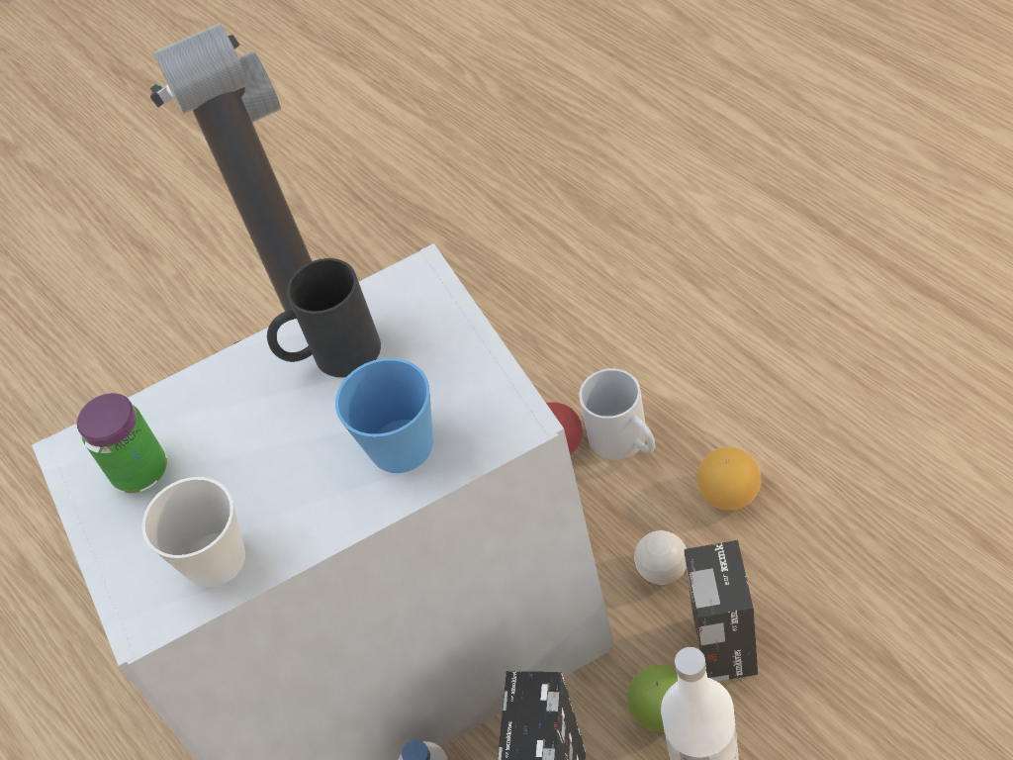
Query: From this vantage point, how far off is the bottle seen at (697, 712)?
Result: 1.54 m
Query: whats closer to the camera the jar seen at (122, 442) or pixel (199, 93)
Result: the jar seen at (122, 442)
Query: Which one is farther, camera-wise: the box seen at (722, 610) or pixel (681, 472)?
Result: pixel (681, 472)
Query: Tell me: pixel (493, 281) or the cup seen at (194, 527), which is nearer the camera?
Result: the cup seen at (194, 527)
